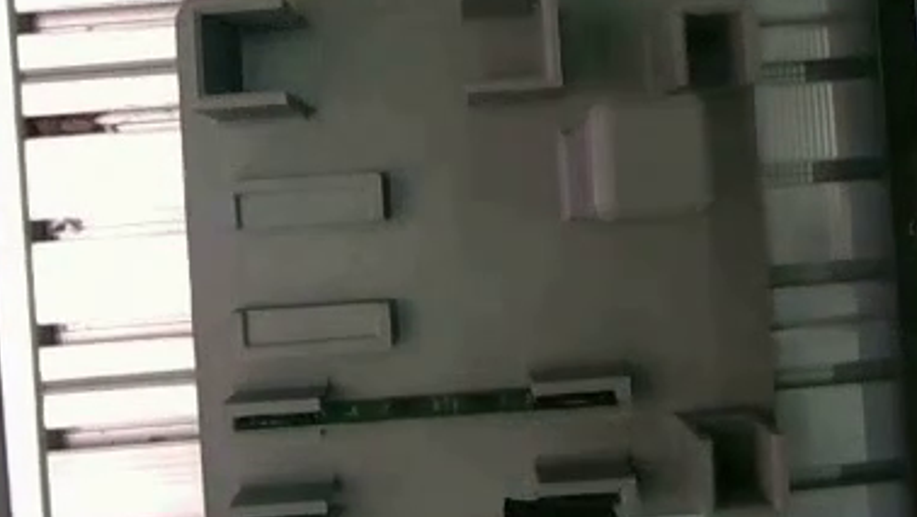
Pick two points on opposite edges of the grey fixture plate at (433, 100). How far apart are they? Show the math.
True span ≈ 21.7 cm
Edge pixels: (191, 275), (767, 235)
Span in pixels = √((767 - 191)² + (275 - 235)²) = 577 px
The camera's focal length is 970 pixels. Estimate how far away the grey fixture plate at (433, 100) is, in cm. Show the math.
Depth = focal length · true span / span in pixels = 970 · 21.7 / 577 = 36.5 cm
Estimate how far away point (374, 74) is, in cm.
36.0
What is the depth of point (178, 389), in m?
0.363
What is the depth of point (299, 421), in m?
0.340
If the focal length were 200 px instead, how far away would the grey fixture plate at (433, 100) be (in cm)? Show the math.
Depth = focal length · true span / span in pixels = 200 · 21.7 / 577 = 7.5 cm
